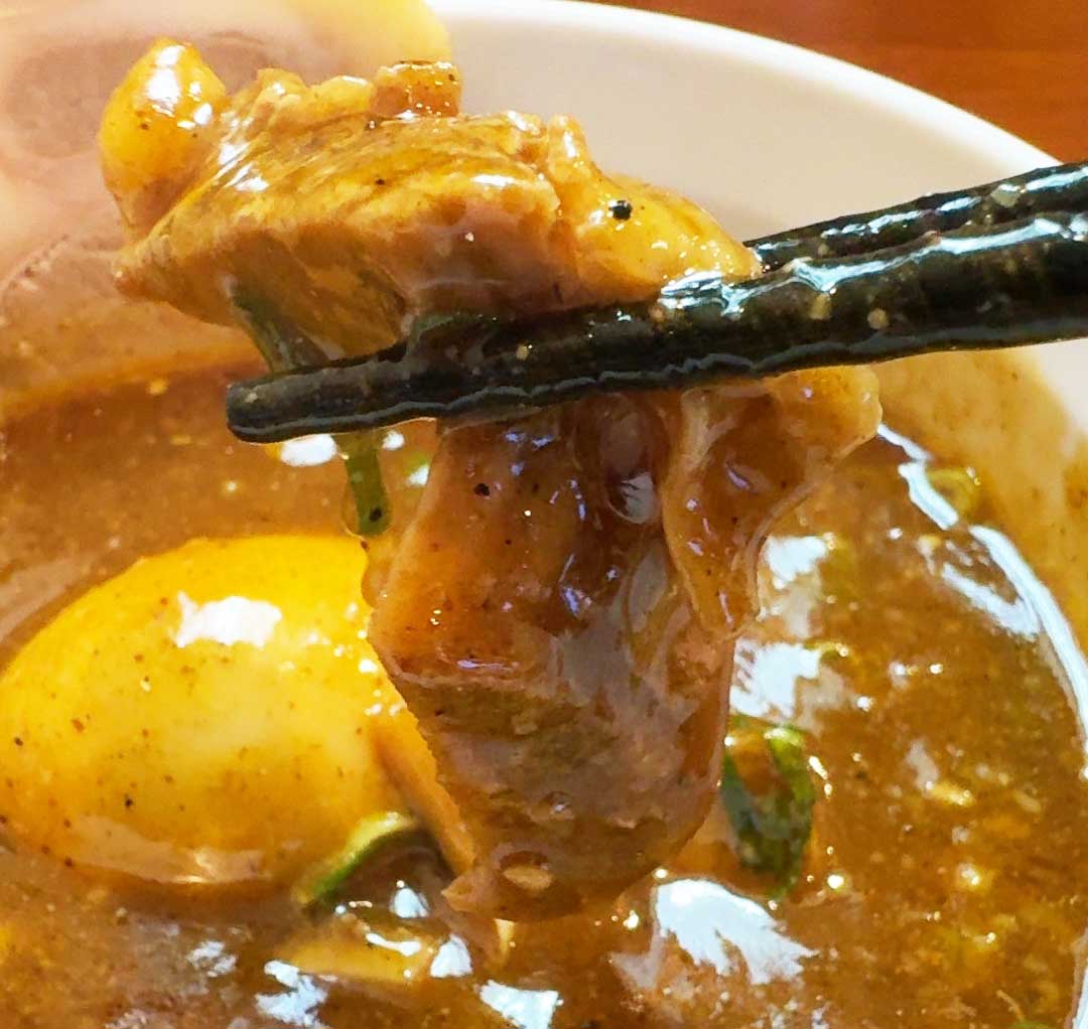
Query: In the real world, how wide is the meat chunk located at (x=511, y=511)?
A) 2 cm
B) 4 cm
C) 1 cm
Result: B
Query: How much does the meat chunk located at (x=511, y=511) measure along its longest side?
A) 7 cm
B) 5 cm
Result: A
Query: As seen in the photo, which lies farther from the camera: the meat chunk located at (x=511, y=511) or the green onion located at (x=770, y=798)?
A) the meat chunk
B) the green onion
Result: B
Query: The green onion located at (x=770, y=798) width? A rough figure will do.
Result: 1 cm
